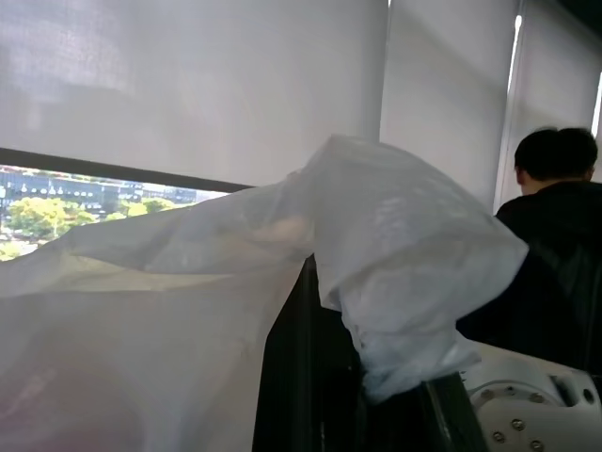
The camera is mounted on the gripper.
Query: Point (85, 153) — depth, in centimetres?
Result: About 73.1cm from the camera.
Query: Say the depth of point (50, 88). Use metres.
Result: Its depth is about 0.681m.
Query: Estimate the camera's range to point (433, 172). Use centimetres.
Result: I'd estimate 6.8cm.
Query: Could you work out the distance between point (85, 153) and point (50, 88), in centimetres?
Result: Straight line: 12.8cm.
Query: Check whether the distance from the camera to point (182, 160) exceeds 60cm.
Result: Yep.
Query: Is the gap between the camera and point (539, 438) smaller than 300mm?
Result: Yep.
